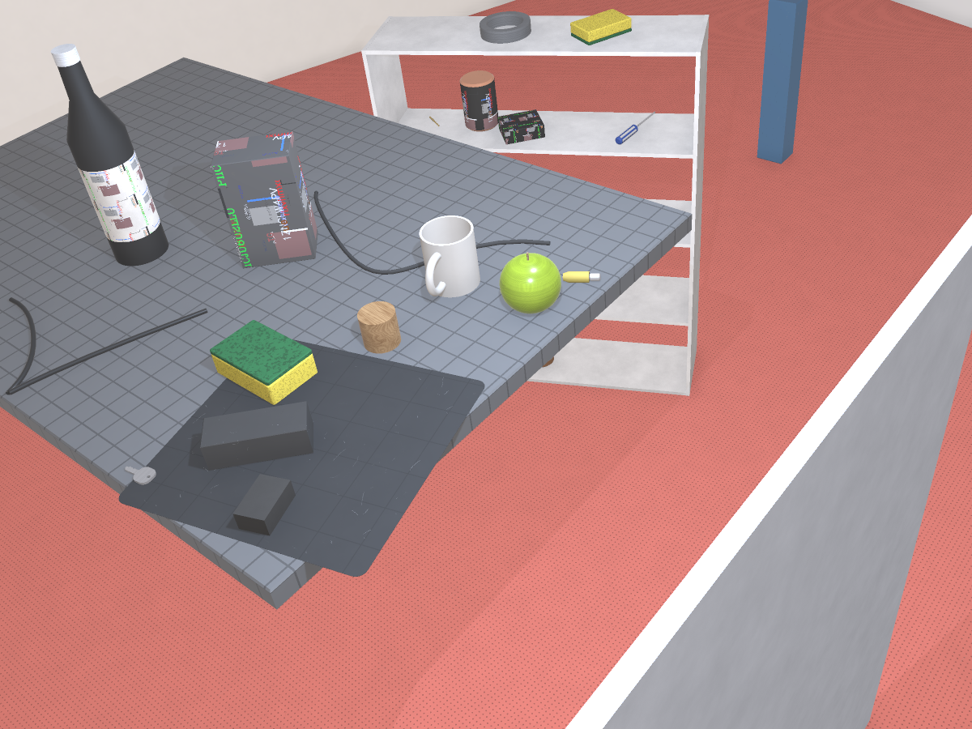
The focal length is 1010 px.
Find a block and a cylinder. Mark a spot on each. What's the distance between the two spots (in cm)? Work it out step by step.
Block: pixel (264, 505), depth ≈ 100.6 cm
Cylinder: pixel (379, 327), depth ≈ 118.2 cm
Gap across the image ≈ 20.7 cm
Depth gap = 118.2 − 100.6 = 17.6 cm
Distance = √(gap across the image² + depth gap²) = √(20.7² + 17.6²) = 27.2 cm
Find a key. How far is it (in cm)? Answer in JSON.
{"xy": [142, 475], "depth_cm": 108.7}
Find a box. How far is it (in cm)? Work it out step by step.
Pixel: (257, 436)
Opposite edges: (200, 445), (313, 426)
Size in pixels = √((313 − 200)² + (445 − 426)²) = 115 px
True size ≈ 11.9 cm
Depth = focal length × true size ÷ size in pixels = 1010 × 11.9 ÷ 115 = 104.5 cm
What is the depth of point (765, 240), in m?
2.90
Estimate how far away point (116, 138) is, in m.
1.31
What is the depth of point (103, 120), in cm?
129.5
